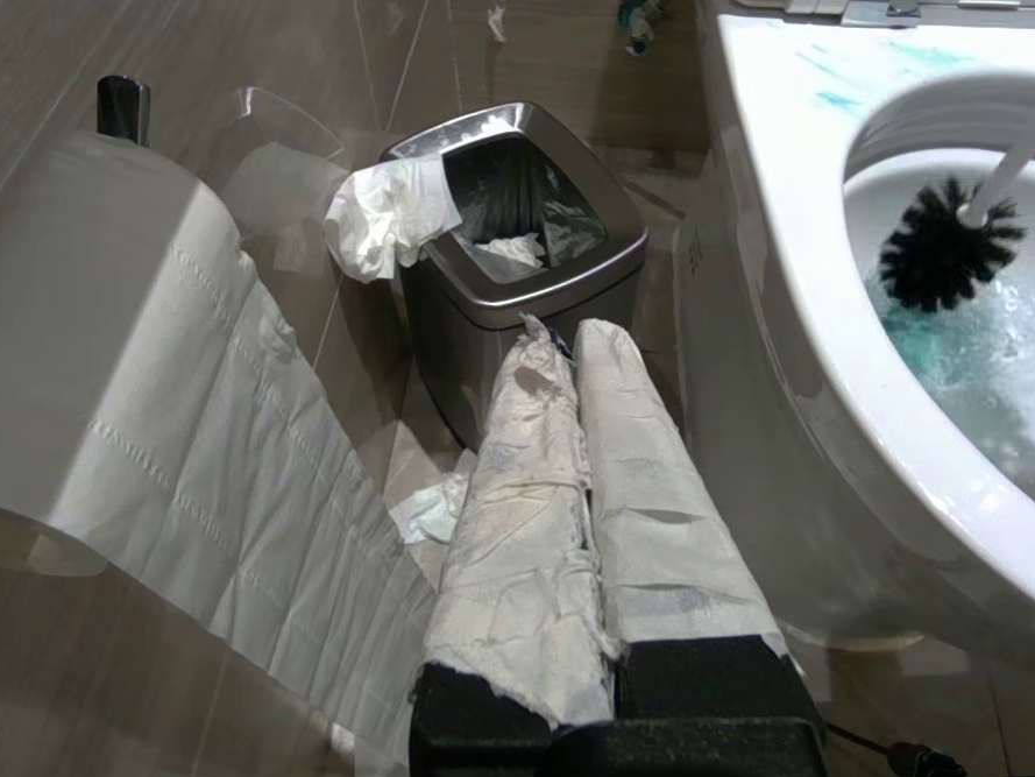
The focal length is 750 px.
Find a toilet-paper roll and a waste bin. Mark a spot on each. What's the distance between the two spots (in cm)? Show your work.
Toilet-paper roll: at (100, 407), depth ≈ 17.7 cm
Waste bin: at (534, 191), depth ≈ 72.7 cm
Offset in the image plane ≈ 24.0 cm
Depth offset = 72.7 − 17.7 = 55.0 cm
Total distance = √(offset in the image plane² + depth offset²) = √(24.0² + 55.0²) = 60.0 cm
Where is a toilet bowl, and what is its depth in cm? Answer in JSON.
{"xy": [969, 465], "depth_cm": 36.4}
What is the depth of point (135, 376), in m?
0.19
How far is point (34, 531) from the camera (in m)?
0.17
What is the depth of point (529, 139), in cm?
69.4
